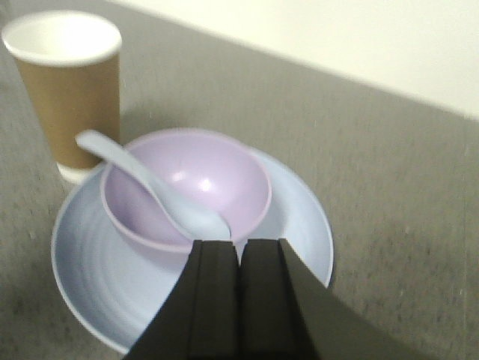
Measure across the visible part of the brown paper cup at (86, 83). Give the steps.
Real size ≈ 7.6 cm
Edges: (33, 106), (118, 70)
Size in pixels = sqrt((118 - 33)^2 + (106 - 70)^2) = 92 px
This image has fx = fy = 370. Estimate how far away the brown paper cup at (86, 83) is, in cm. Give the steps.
Depth = focal length * real size / size in pixels = 370 * 7.6 / 92 = 30.6 cm
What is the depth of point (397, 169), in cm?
44.1
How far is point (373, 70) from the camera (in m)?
0.592
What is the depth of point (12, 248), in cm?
29.8
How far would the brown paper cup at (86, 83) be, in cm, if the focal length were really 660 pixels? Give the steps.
Depth = focal length * real size / size in pixels = 660 * 7.6 / 92 = 54.5 cm
